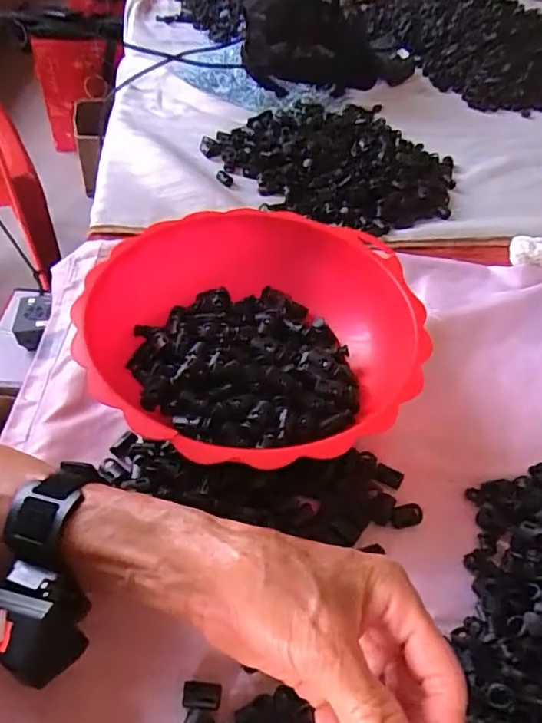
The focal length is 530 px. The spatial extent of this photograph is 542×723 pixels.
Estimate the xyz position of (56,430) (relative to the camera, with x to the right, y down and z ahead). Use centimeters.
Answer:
(-15.3, 4.9, 37.7)

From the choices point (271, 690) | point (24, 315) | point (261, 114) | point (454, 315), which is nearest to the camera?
point (271, 690)

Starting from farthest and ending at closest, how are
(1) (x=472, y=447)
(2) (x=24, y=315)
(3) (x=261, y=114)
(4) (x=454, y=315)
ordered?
(2) (x=24, y=315) > (3) (x=261, y=114) > (4) (x=454, y=315) > (1) (x=472, y=447)

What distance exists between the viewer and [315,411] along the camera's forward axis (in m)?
0.366

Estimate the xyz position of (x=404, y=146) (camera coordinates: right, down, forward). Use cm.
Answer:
(16.8, -26.9, 65.9)

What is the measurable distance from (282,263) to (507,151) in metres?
0.451

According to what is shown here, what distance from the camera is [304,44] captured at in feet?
2.538

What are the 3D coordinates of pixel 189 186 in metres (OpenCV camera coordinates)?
(-0.091, -0.195, 0.585)

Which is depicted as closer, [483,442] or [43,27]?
[483,442]

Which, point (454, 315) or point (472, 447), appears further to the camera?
point (454, 315)

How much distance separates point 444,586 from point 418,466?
0.085 metres

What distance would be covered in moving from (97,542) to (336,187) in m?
0.468

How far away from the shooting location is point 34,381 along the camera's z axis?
422mm

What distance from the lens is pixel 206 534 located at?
0.228m

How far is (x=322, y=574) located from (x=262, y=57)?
82.2 cm

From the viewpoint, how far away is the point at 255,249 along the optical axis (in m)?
0.454

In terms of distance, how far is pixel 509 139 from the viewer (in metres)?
0.738

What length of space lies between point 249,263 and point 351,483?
206mm

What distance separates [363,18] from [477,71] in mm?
278

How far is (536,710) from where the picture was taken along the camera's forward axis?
0.259 meters

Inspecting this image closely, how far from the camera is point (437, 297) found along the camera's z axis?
0.498 metres

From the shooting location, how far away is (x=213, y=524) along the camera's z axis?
234mm

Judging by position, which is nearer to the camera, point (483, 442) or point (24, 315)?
point (483, 442)
